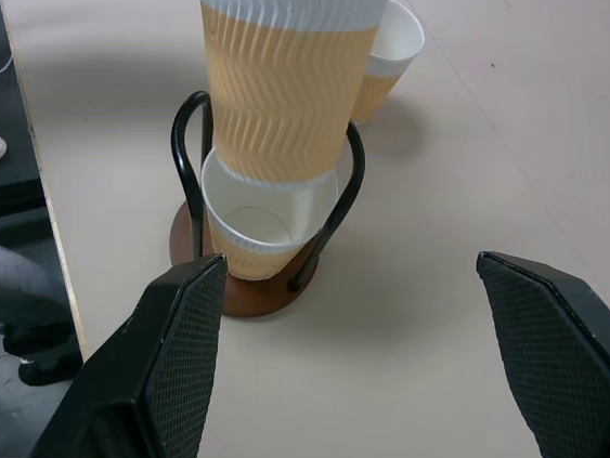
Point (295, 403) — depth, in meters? That's 0.272 m.
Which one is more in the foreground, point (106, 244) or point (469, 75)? Closer: point (106, 244)
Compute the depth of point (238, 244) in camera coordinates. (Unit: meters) Estimated at 0.222 m.
